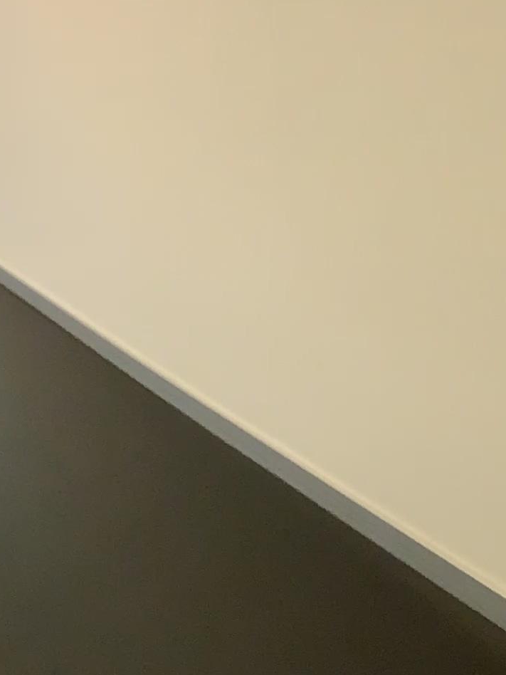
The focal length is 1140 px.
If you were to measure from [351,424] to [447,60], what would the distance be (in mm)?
801

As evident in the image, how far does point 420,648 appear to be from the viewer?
191 cm

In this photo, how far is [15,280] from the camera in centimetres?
358

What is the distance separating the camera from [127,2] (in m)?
2.12

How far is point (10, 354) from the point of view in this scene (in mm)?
3226

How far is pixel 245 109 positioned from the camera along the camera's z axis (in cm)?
192

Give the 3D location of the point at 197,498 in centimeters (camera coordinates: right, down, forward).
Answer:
(-12, 34, 243)

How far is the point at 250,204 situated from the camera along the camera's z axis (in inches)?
80.5

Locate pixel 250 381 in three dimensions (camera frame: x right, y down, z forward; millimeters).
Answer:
(-5, 90, 2343)

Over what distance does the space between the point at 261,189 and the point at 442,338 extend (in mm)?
465

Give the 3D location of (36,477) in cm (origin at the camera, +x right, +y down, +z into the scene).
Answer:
(-50, 32, 264)

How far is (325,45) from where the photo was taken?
5.43ft

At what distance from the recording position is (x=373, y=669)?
189 centimetres

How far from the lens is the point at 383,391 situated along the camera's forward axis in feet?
6.31
